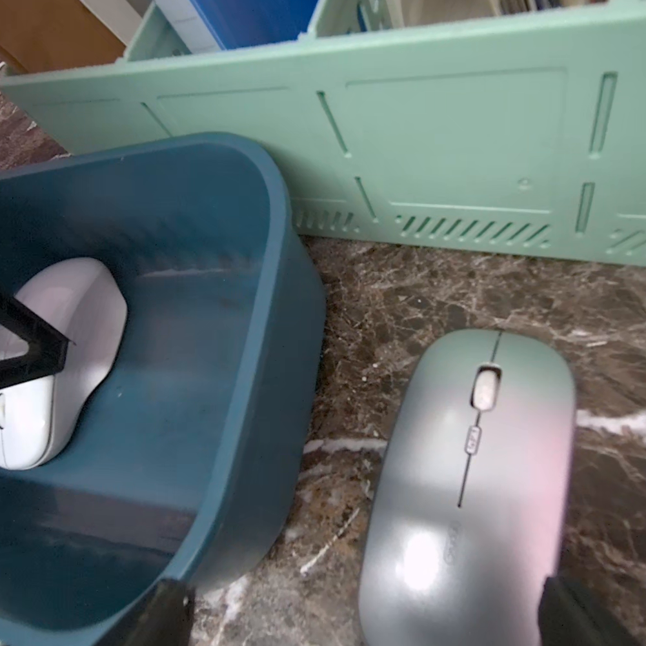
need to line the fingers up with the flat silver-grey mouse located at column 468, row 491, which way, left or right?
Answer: The flat silver-grey mouse located at column 468, row 491? right.
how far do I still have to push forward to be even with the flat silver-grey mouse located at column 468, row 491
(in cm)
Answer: Around 3.9 centimeters to go.
